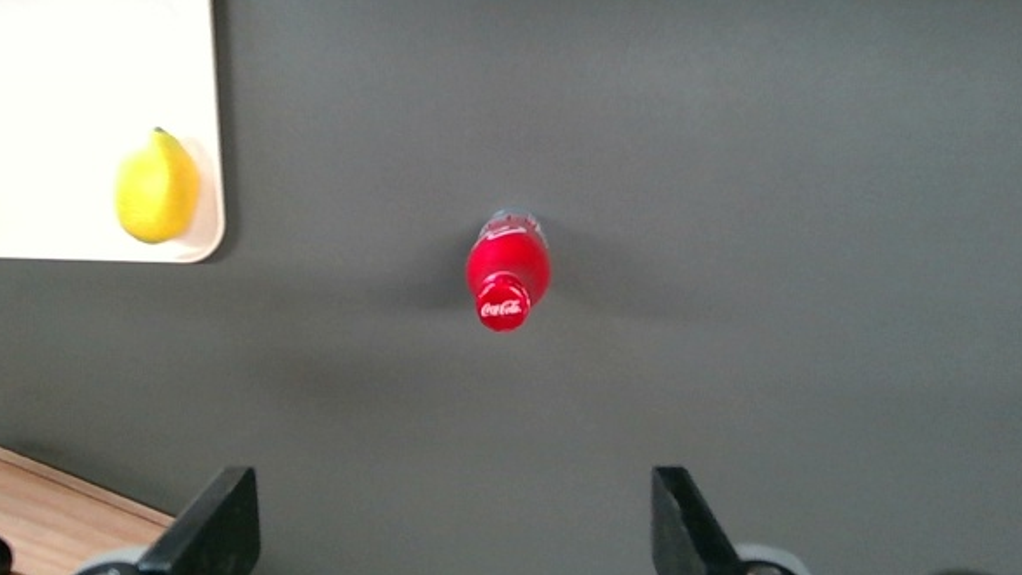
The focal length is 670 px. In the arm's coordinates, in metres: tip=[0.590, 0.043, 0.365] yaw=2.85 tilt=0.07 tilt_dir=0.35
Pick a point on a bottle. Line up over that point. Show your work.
Bottle: pixel (506, 264)
Spot straight below the gripper: (491, 293)
Offset right in the picture: about 0.006 m
Offset up in the picture: about 0.009 m
Picture right, in the arm's axes = (cos(yaw), sin(yaw)) = (cos(2.85), sin(2.85)) = (-0.958, 0.287)
Picture up, in the arm's axes = (-sin(yaw), cos(yaw)) = (-0.287, -0.958)
Move = offset right * picture right + offset up * picture up = 0.006 * (-0.958, 0.287) + 0.009 * (-0.287, -0.958) = (-0.008, -0.007) m
Target = tip + move = (0.590, 0.043) + (-0.008, -0.007) = (0.582, 0.036) m
Distance to move = sqrt((-0.008)^2 + (-0.007)^2) = 0.011 m
Lined up to begin with (within 0.02 m)? 0.011 < 0.02, so yes
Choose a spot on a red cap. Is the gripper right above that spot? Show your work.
Red cap: pixel (503, 299)
Spot straight below the gripper: (491, 293)
Offset right in the picture: about 0.005 m
Offset up in the picture: about -0.003 m
Picture right, in the arm's axes = (cos(yaw), sin(yaw)) = (cos(2.85), sin(2.85)) = (-0.958, 0.287)
Picture up, in the arm's axes = (-sin(yaw), cos(yaw)) = (-0.287, -0.958)
Move = offset right * picture right + offset up * picture up = 0.005 * (-0.958, 0.287) + (-0.003) * (-0.287, -0.958) = (-0.004, 0.004) m
Target = tip + move = (0.590, 0.043) + (-0.004, 0.004) = (0.586, 0.047) m
Distance to move = sqrt((-0.004)^2 + 0.004^2) = 0.006 m
Lined up (within 0.02 m)? 0.006 < 0.02, so yes
